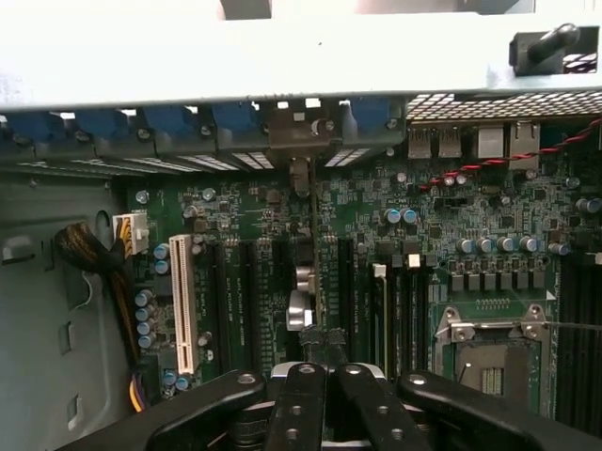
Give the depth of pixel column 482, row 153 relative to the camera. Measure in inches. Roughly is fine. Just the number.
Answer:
8
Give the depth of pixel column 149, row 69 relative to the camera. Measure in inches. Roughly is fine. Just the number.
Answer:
3
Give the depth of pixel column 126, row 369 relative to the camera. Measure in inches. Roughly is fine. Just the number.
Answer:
9
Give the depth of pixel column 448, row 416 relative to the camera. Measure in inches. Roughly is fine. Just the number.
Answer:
4
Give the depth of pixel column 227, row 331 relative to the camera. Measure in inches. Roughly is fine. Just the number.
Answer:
9
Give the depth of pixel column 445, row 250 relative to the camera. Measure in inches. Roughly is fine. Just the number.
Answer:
9
